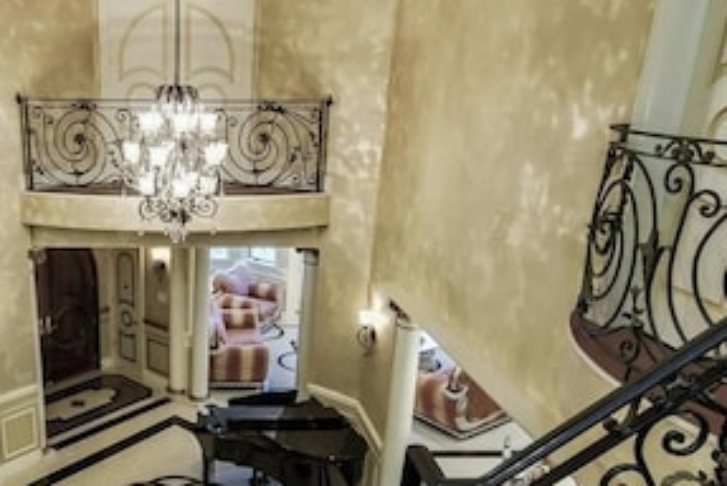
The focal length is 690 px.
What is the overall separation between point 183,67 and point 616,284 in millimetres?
4985

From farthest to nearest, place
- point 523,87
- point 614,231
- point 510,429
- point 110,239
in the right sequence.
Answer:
point 510,429 > point 110,239 > point 523,87 > point 614,231

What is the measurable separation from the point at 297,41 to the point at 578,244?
13.3ft

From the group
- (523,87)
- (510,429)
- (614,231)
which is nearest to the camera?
(614,231)

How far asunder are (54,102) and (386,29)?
10.2 feet

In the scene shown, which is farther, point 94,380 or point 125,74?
point 94,380

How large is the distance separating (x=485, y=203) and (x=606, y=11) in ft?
5.01

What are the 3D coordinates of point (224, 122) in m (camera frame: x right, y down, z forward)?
(-1.44, -1.20, 6.88)

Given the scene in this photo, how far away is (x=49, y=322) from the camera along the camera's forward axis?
886 cm

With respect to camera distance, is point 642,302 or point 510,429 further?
point 510,429

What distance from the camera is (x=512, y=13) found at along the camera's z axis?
4680 mm

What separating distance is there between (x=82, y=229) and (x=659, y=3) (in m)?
4.83

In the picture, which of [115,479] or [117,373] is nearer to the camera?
[115,479]

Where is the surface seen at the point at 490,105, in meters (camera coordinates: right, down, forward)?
(0.76, -0.89, 4.94)

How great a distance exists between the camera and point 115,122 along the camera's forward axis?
6704 millimetres

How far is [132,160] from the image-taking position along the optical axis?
5081mm

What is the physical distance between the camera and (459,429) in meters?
9.18

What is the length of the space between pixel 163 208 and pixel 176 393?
15.6 ft

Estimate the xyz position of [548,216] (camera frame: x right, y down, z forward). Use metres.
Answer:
(0.97, -0.13, 4.23)

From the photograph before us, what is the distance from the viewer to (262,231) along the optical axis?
674 cm

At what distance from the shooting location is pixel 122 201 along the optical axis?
6.05 m

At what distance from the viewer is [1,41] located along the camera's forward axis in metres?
5.83

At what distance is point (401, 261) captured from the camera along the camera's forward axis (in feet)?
21.3
